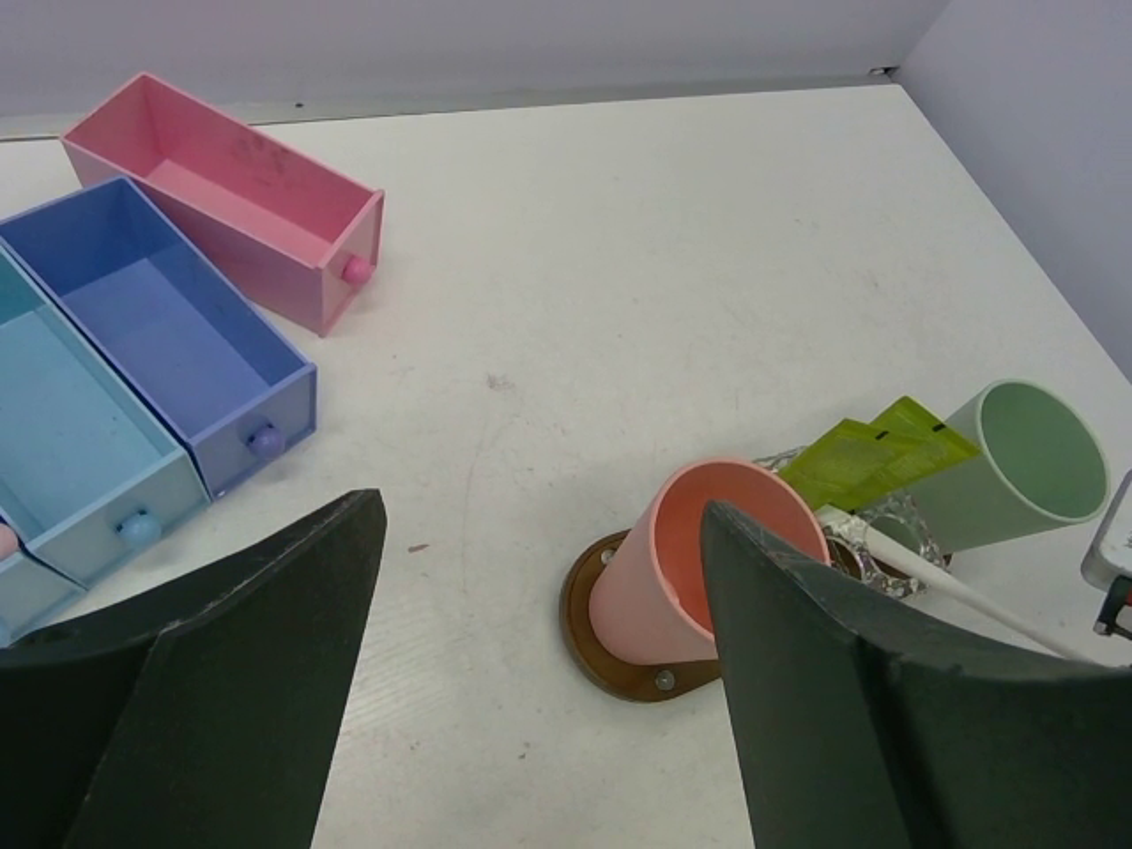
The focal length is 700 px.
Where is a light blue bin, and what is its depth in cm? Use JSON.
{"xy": [84, 451], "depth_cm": 38.5}
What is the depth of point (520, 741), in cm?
38.6
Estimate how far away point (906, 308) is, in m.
0.637
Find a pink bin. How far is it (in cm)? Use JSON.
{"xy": [292, 230], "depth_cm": 48.0}
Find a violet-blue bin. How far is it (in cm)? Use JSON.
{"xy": [167, 319], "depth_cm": 43.3}
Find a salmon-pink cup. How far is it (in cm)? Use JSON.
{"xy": [650, 614], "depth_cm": 30.6}
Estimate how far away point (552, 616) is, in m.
0.423
